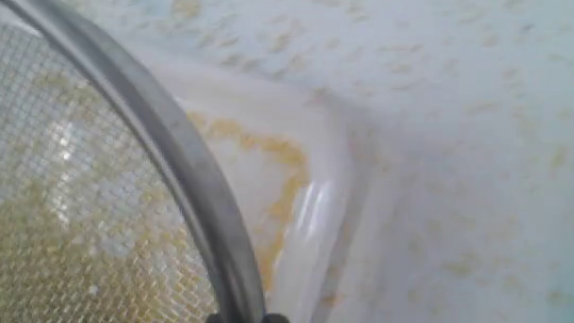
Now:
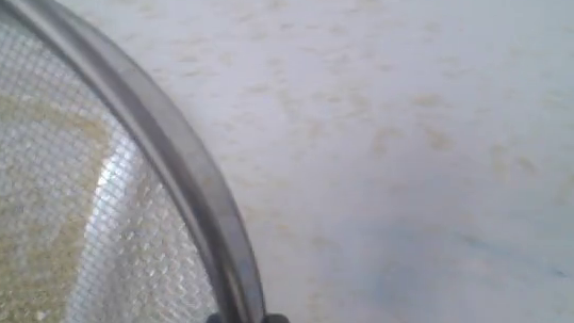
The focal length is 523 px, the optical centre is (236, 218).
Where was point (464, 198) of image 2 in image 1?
out of view
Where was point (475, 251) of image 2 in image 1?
out of view
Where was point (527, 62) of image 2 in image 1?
out of view
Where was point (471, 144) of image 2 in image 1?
out of view
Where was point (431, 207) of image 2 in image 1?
out of view
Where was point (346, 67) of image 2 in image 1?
out of view
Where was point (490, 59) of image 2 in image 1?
out of view
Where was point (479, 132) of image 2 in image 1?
out of view
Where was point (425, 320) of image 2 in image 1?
out of view
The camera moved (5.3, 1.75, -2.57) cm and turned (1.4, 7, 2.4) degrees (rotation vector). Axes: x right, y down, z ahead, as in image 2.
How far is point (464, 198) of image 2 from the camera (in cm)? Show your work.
Match in image 1: out of view, so can't triangulate
Depth: about 21.3 cm
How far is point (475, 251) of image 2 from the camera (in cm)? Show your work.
Match in image 1: out of view, so can't triangulate
Depth: about 21.5 cm
